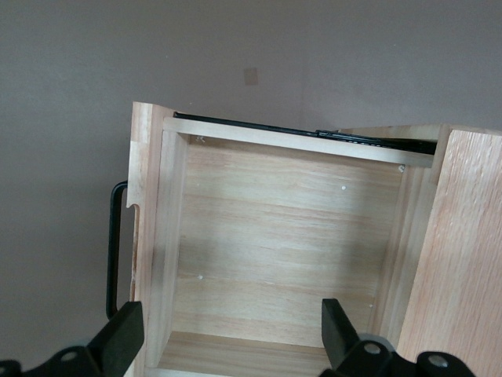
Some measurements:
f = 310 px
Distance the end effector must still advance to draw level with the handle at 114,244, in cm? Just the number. 16.2
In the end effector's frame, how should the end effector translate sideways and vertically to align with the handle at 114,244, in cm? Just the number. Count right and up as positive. [-13.7, -3.0]
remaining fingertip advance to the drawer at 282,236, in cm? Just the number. 21.5
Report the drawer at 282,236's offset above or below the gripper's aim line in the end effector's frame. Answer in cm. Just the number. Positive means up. -3.8
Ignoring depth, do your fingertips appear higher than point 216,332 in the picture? yes
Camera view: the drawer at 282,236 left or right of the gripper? right
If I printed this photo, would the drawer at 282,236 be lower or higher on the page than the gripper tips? higher
